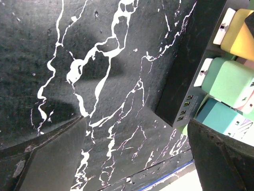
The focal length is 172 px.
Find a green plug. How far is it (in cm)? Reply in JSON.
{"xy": [230, 81], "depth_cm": 17.1}
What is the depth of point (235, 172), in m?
0.068
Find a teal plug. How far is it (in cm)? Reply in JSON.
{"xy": [218, 117], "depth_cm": 22.8}
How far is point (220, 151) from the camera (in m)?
0.081
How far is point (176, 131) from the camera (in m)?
0.311
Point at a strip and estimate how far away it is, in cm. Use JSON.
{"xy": [187, 79], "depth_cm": 18.7}
